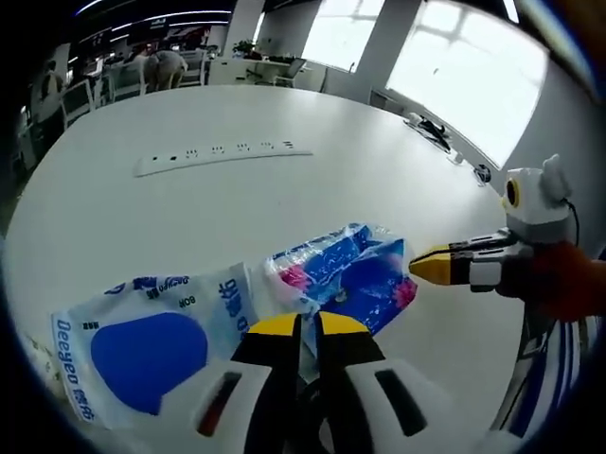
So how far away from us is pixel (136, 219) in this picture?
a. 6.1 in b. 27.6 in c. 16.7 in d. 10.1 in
a. 6.1 in
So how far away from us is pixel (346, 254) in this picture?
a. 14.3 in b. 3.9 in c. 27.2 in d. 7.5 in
d. 7.5 in
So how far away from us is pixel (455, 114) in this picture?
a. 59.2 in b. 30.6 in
a. 59.2 in
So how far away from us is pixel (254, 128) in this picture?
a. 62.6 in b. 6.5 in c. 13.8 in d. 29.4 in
c. 13.8 in
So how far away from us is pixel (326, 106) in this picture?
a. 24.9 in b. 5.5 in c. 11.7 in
a. 24.9 in
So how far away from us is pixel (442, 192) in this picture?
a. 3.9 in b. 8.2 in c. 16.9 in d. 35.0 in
c. 16.9 in
